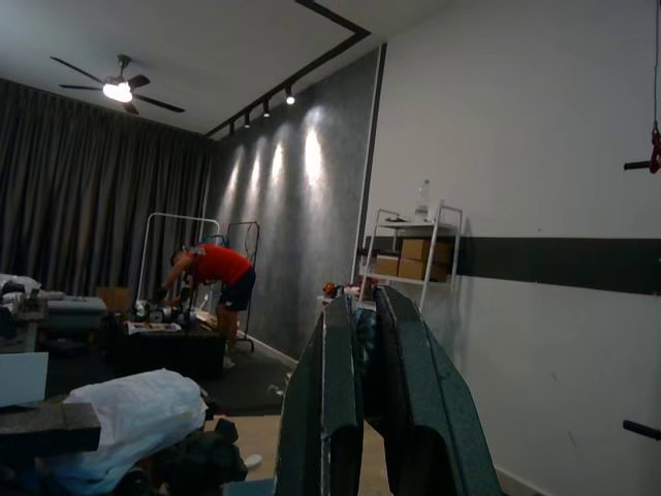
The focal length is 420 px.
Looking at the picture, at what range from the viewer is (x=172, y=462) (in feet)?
1.57

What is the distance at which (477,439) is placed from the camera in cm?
6.6

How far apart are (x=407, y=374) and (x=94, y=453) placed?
451 millimetres

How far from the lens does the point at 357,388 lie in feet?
0.23

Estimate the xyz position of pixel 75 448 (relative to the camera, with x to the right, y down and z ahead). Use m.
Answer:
(-0.216, 0.172, 0.355)

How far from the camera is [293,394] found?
0.248 ft

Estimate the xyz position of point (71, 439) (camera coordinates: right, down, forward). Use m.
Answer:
(-0.221, 0.164, 0.356)

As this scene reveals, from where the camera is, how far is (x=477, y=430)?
0.220 feet

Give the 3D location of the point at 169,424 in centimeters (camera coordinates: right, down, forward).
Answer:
(-18.0, 19.9, 46.7)

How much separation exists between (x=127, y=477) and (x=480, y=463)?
478 mm

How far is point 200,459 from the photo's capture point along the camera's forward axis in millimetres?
488

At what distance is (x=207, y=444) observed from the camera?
0.51 m

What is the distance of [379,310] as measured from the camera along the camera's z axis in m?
0.09

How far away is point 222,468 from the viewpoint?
0.50 m
